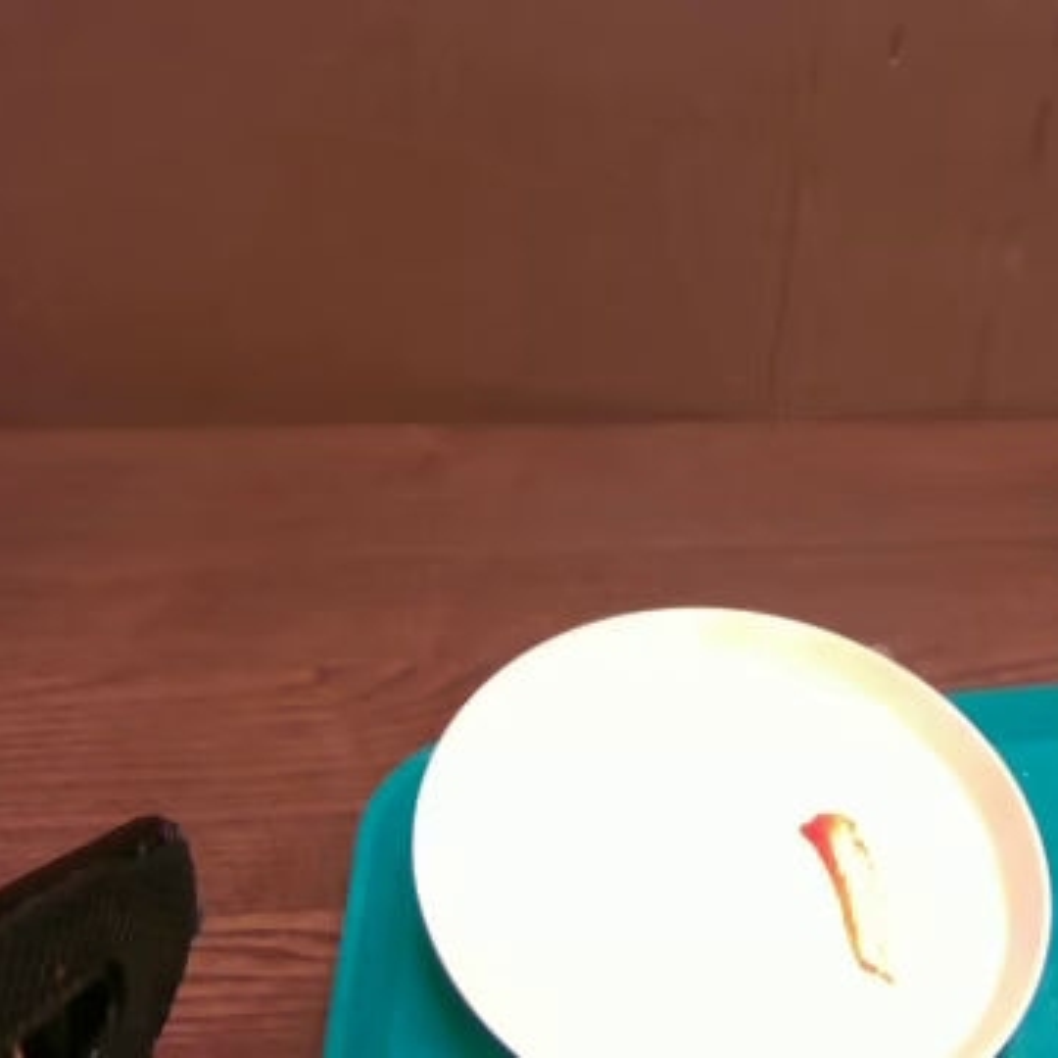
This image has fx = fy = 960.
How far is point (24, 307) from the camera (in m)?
0.548
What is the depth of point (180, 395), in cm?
58.5
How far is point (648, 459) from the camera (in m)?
0.567
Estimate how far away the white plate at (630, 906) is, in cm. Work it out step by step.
True span ~ 18.2 cm
Opposite edges: (415, 833), (1035, 833)
Span in pixels = 1035 - 415 = 620 px
Depth = focal length * true span / span in pixels = 960 * 18.2 / 620 = 28.2 cm
